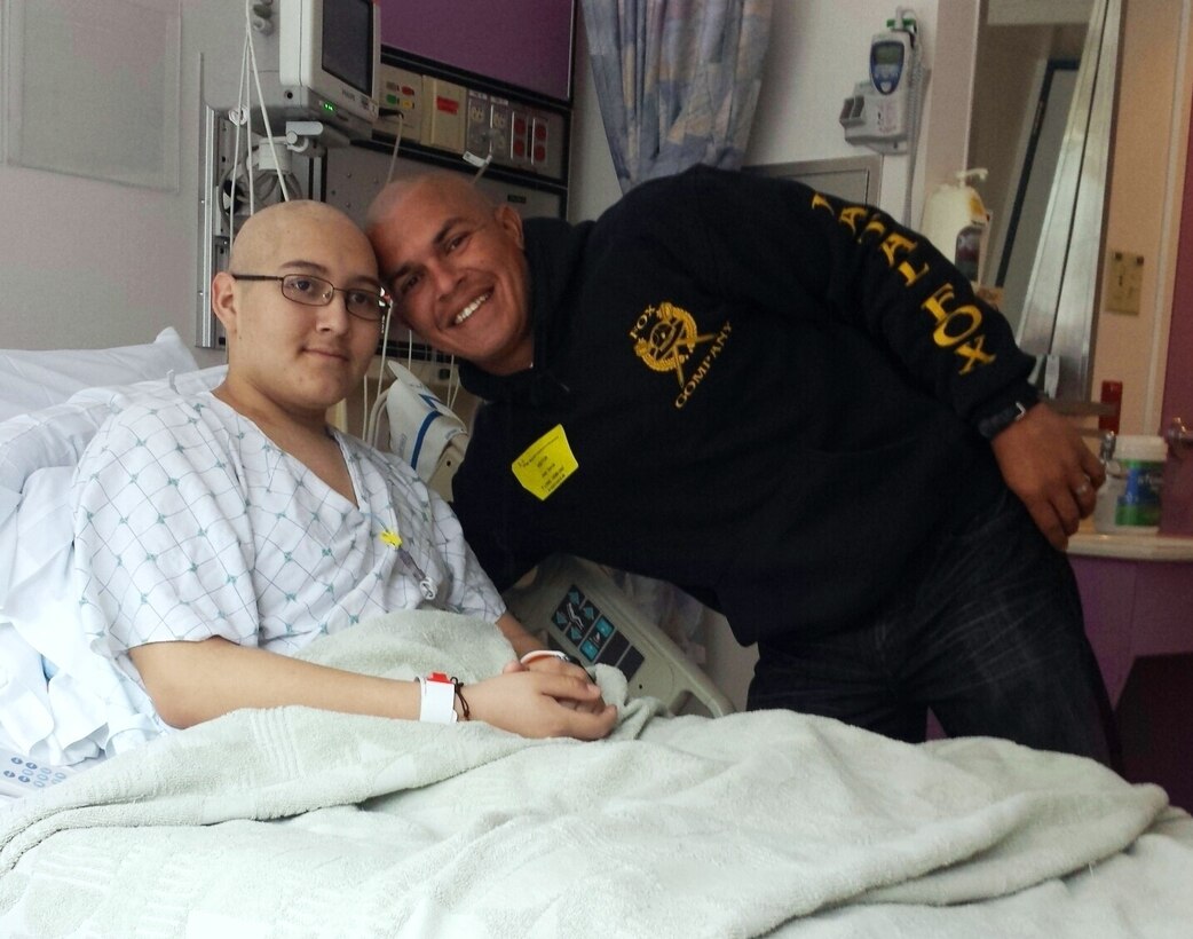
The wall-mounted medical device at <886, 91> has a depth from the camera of 288.0 centimetres.
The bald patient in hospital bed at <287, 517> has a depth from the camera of 195.5 centimetres.
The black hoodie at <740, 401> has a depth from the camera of 207.4 centimetres.
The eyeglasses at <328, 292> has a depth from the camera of 201.6 centimetres.
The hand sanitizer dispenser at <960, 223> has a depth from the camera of 288.2 centimetres.
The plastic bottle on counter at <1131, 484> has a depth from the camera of 288.0 centimetres.
